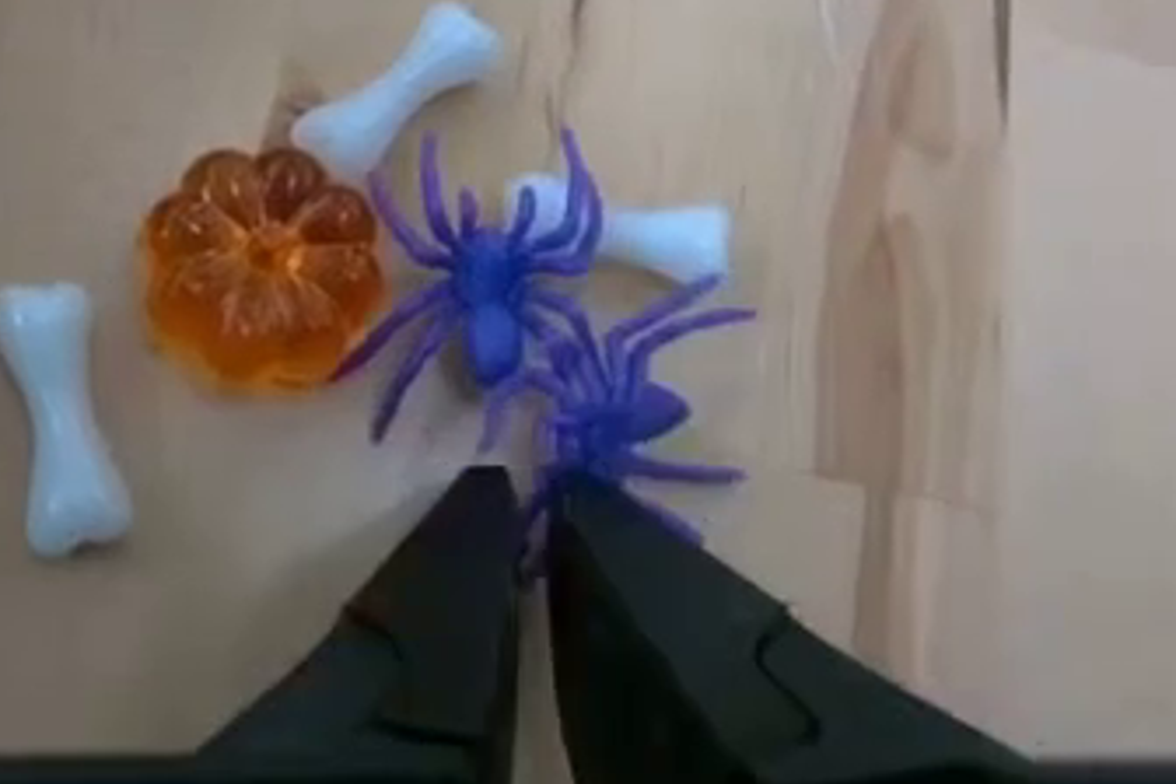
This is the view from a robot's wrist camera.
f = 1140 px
Which would a vertical shutter slit moving right-to-left across the frame expose first, the spider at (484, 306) or the orange pumpkin?
Answer:
The spider
If the photo were cut vertically halfway between the orange pumpkin and the spider, would the orange pumpkin be on the left or right piece?
Answer:
Left
